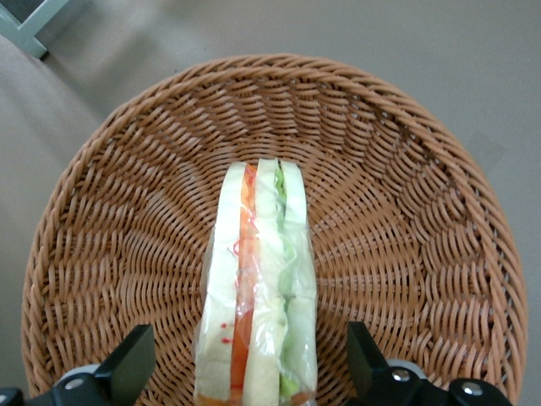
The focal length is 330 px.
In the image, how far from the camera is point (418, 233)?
0.21 metres

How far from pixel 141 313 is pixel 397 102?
22.2cm

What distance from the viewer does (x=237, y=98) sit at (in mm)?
225

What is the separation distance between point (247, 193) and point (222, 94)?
7.9cm

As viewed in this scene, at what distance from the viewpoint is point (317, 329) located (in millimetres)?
219

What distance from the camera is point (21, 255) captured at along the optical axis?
0.918 ft

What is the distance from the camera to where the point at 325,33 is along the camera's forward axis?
0.27 meters

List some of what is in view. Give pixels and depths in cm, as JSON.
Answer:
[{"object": "basket", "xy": [407, 211], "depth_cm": 21.9}]

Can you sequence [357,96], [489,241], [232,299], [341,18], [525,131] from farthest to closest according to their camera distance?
[341,18], [525,131], [357,96], [489,241], [232,299]

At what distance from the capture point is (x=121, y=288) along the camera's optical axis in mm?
245

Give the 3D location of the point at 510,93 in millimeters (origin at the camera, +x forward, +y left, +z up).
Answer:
(239, -174, 84)

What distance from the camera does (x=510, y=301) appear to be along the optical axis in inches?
6.58

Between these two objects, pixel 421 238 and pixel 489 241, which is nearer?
pixel 489 241

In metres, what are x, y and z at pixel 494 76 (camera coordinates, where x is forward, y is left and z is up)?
(0.242, -0.165, 0.098)

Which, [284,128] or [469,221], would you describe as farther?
[284,128]

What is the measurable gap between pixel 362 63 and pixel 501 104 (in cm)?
10.6

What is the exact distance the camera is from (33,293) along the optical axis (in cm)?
20.7

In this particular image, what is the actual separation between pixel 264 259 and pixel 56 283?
6.21 inches
